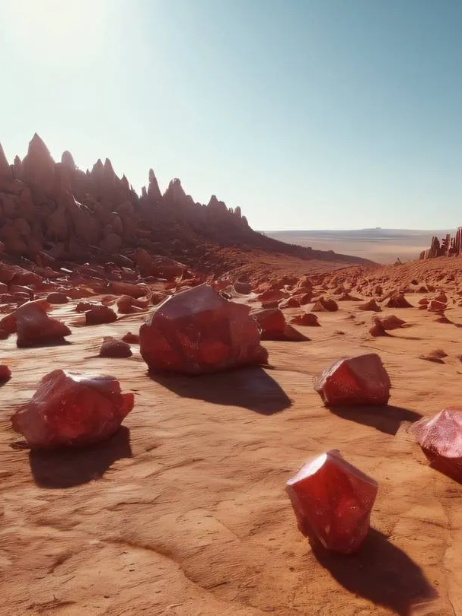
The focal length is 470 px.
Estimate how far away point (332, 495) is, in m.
1.215
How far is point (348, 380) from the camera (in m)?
2.352
